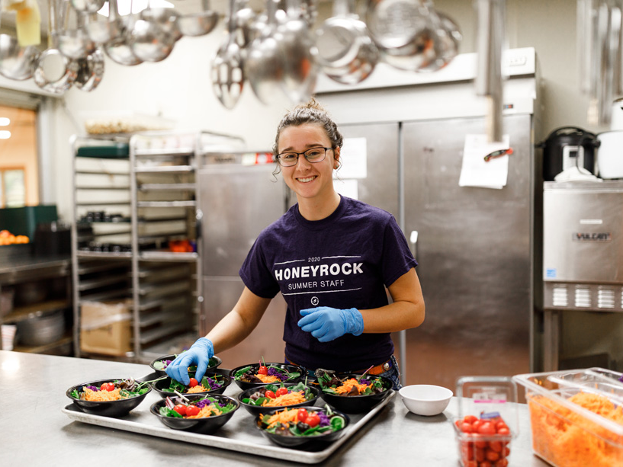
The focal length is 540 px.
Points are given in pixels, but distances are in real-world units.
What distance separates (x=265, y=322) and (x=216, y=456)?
100 inches

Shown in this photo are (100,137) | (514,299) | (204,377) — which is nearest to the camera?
(204,377)

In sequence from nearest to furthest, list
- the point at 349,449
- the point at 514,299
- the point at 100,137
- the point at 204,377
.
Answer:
the point at 349,449 < the point at 204,377 < the point at 514,299 < the point at 100,137

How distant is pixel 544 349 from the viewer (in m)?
3.29

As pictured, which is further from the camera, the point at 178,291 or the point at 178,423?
the point at 178,291

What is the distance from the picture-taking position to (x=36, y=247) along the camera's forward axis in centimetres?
474

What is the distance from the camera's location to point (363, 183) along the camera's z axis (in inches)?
140

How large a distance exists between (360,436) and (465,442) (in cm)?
31

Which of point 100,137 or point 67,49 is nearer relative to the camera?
point 67,49

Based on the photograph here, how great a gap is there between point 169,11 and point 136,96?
394cm

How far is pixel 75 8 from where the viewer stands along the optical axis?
1396 mm

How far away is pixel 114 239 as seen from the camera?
17.1 feet

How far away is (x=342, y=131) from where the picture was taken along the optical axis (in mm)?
3596

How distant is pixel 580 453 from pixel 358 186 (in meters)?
2.53

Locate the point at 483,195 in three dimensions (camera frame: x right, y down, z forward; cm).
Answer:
(105, -23, 330)

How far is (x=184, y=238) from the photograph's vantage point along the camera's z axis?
4.93 metres

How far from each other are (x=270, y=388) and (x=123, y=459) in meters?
0.43

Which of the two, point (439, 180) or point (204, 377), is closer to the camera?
point (204, 377)

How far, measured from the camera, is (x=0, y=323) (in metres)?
3.96

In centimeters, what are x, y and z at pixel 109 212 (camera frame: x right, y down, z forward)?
(-196, -21, 518)

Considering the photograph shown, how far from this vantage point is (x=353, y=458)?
1.28 metres

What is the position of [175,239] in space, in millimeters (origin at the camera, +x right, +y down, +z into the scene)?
(-1178, 53, 4649)

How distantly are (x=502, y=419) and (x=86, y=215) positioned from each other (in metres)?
4.12
